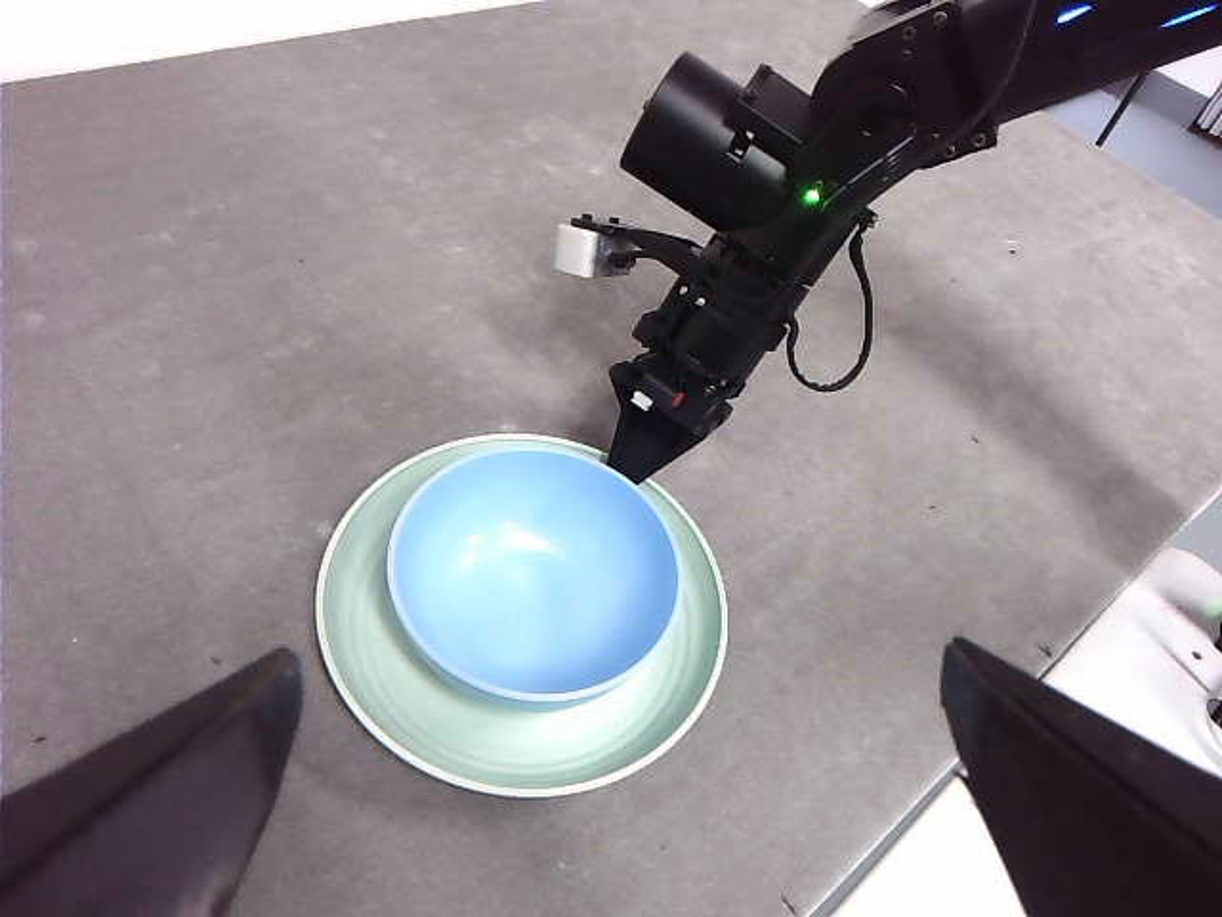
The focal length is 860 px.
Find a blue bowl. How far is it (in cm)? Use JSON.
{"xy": [531, 564], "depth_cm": 46.0}
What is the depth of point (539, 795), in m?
0.370
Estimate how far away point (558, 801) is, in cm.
39.2
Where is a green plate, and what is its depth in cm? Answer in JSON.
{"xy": [478, 744], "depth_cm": 39.3}
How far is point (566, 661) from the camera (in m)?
0.425
